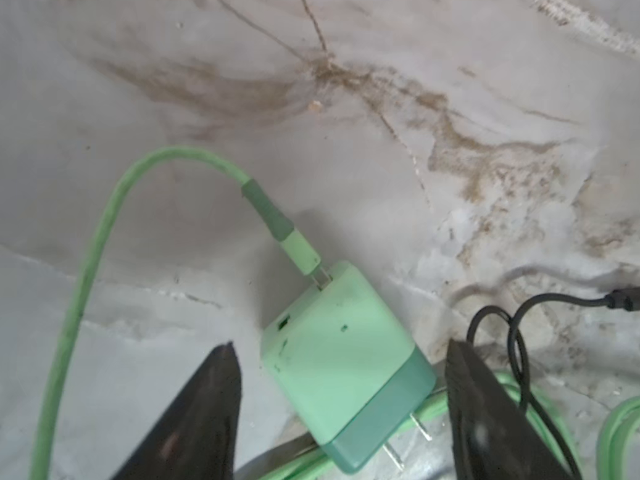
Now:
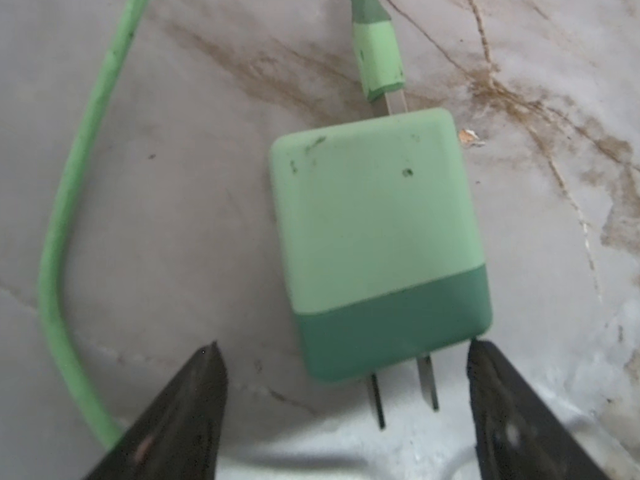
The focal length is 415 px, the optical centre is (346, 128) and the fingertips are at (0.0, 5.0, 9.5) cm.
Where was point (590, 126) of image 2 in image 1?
[411, 86]
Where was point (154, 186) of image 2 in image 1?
[91, 167]
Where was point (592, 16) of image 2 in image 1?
[405, 7]
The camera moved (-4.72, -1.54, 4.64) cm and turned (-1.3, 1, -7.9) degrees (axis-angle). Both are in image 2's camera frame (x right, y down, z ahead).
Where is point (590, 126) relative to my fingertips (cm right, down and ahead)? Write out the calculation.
In image 1: (411, 86)
Lens distortion: small
Corrected for the turn = (411, 86) rotated by (1.3, -1, 7.9) degrees = (410, 85)
Disparity in x = 410 − 590 = -180 px
Pixels from centre = 410 − 346 = 64 px
Depth = (focal length × move right − pixels from centre × move ahead) ÷ disparity = (415 × (-4.72) − 64 × 4.64) ÷ (-180) = (-1958.8 − 296.96) ÷ (-180) = -2255.76 ÷ (-180) = 12.5 cm
Right of the camera = (x − centre x) × depth ÷ focal length = (590 − 346) × 12.5 ÷ 415 = 7.3 cm
Down from the camera = (y − centre y) × depth ÷ focal length = (126 − 128) × 12.5 ÷ 415 = -0.1 cm
From the fingertips = (right, down, depth) − fingertips = (7.3, -0.1, 12.5) − (0.0, 5.0, 9.5) = (7.3, -5.1, 3.0) cm
Is that point where the fingertips would close? no
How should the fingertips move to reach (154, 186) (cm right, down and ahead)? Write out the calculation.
In image 1: (91, 167)
Lens distortion: small
Corrected for the turn = (91, 167) rotated by (1.3, -1, 7.9) degrees = (79, 122)
Disparity in x = 79 − 154 = -75 px
Pixels from centre = 79 − 346 = -267 px
Depth = (focal length × move right − pixels from centre × move ahead) ÷ disparity = (415 × (-4.72) − (-267) × 4.64) ÷ (-75) = (-1958.8 − (-1238.88)) ÷ (-75) = -719.92 ÷ (-75) = 9.6 cm
Right of the camera = (x − centre x) × depth ÷ focal length = (154 − 346) × 9.6 ÷ 415 = -4.4 cm
Down from the camera = (y − centre y) × depth ÷ focal length = (186 − 128) × 9.6 ÷ 415 = 1.3 cm
From the fingertips = (right, down, depth) − fingertips = (-4.4, 1.3, 9.6) − (0.0, 5.0, 9.5) = (-4.4, -3.7, 0.1) cm
Is that point where the fingertips would close? no
